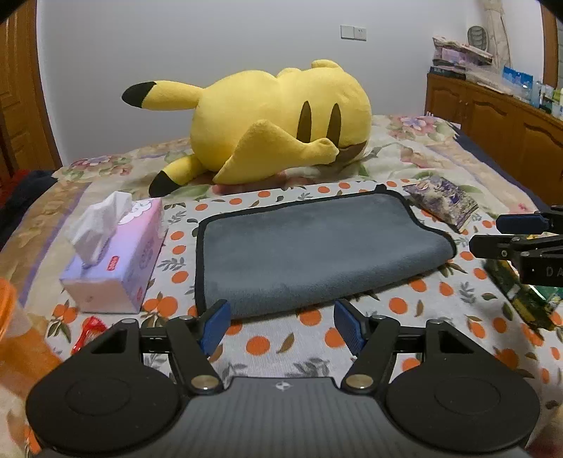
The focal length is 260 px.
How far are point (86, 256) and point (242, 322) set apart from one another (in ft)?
0.56

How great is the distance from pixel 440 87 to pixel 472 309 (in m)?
1.77

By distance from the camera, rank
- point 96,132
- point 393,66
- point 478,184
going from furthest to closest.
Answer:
point 393,66 > point 96,132 > point 478,184

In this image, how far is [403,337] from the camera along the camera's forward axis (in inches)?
3.52

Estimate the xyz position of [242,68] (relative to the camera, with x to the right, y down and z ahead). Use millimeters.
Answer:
(-236, -993, 1231)

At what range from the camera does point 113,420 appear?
0.125ft

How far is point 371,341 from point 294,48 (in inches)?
63.52

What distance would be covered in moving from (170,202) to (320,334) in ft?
1.21

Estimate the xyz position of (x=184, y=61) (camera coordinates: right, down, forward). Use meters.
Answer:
(-0.558, -1.020, 1.125)

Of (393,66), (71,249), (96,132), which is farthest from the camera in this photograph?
(393,66)

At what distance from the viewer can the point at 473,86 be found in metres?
1.01

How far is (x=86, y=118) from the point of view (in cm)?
113.8

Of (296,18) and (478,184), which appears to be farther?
(296,18)

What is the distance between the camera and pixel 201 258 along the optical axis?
28.9 centimetres

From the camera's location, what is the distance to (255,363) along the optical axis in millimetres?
206

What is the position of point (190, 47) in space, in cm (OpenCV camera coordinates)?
(-52.2, -109.0, 107.8)

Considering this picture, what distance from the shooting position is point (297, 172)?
0.52 meters

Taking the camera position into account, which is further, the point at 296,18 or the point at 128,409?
the point at 296,18

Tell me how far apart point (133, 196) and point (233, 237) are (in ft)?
1.13

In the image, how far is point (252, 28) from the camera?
3.547ft

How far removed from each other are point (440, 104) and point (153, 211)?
186.7 cm

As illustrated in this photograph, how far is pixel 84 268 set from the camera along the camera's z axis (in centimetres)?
21.4

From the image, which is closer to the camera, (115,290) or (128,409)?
(128,409)
